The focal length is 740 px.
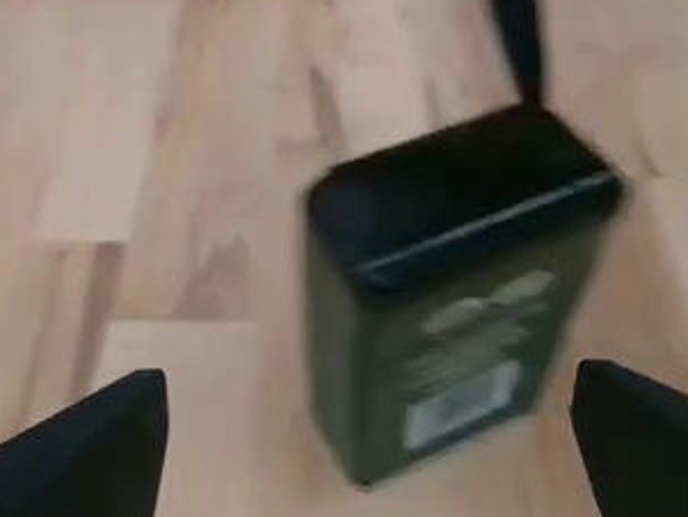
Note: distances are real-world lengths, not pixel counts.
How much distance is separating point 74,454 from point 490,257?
8.0 cm

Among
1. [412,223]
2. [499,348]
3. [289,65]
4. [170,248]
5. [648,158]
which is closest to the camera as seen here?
[412,223]

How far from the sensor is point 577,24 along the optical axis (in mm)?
313

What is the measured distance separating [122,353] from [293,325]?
0.050 metres

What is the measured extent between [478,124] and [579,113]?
0.145 meters

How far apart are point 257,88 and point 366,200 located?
0.543 feet

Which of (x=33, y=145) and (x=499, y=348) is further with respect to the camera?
(x=33, y=145)

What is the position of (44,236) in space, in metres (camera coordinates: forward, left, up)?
(0.237, 0.098, 0.007)

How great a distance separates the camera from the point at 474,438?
0.194m

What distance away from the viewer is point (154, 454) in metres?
0.098

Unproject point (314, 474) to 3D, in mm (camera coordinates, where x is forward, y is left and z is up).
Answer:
(187, 8, -55)

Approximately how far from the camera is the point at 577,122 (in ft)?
0.898

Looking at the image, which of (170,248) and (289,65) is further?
(289,65)

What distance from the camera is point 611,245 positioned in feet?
0.775

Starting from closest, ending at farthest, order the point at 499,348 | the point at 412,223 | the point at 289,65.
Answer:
the point at 412,223
the point at 499,348
the point at 289,65

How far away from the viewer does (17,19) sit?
31.6 centimetres

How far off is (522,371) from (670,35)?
7.82 inches

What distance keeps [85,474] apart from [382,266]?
0.063m

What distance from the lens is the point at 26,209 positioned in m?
0.244

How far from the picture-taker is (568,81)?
28.9cm

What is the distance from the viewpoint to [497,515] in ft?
0.593

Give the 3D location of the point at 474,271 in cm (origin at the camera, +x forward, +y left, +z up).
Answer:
(13.1, -2.3, -0.2)
